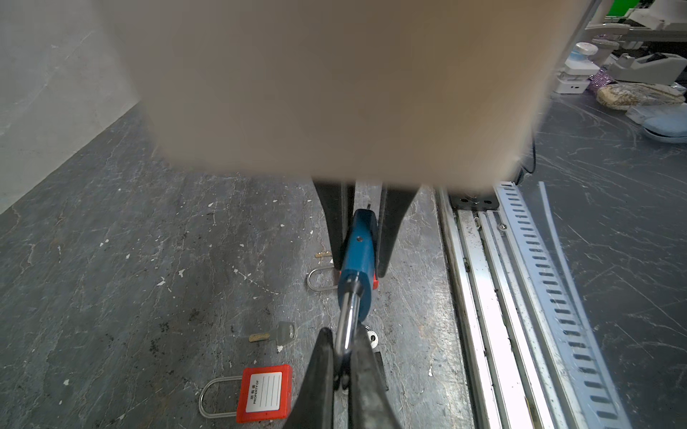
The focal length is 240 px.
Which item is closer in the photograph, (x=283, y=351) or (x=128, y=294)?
(x=283, y=351)

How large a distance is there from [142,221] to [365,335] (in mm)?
436

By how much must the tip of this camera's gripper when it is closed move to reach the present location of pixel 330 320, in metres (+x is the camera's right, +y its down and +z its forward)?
(-0.014, 0.077, 0.186)

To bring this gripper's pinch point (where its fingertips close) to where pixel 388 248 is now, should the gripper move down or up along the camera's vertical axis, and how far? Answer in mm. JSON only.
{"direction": "up", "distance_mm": 32}

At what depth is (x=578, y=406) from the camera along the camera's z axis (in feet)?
0.744

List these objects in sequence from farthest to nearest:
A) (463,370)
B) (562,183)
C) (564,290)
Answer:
(562,183), (564,290), (463,370)

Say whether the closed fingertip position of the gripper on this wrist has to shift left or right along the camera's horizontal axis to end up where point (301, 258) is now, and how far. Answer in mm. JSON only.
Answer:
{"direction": "left", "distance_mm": 56}

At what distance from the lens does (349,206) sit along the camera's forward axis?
0.108 m

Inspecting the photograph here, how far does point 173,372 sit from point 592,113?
85.0cm

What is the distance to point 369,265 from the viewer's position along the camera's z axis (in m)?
0.101

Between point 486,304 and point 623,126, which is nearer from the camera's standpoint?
point 486,304

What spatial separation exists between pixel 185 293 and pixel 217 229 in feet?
0.305

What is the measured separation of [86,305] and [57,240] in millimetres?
140

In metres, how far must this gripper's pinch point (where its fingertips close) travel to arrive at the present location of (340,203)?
0.051

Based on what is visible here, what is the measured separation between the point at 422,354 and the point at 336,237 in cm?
22.3

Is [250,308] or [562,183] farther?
[562,183]

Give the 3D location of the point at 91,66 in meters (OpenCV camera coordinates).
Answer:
(-0.555, -0.282, 0.529)

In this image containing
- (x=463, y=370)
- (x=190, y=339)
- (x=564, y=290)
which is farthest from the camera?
(x=564, y=290)

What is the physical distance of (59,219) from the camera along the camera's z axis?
0.382 meters

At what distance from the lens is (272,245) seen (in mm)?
345

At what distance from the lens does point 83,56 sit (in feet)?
1.686

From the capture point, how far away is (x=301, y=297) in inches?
11.71

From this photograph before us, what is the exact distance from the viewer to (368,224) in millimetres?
111

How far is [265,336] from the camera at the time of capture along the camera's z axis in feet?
0.890

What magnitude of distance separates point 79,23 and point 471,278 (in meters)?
0.870

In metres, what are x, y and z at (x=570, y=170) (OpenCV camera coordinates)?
(0.398, -0.054, 0.420)

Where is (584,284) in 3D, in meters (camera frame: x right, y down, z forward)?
(0.298, 0.094, 0.296)
